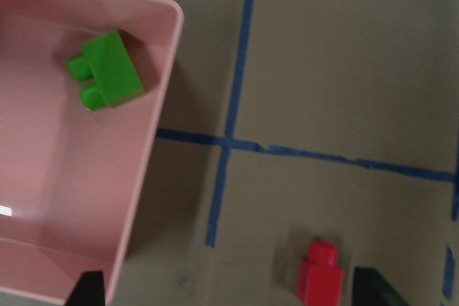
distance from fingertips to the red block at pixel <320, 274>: 250 mm
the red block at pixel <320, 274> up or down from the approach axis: down
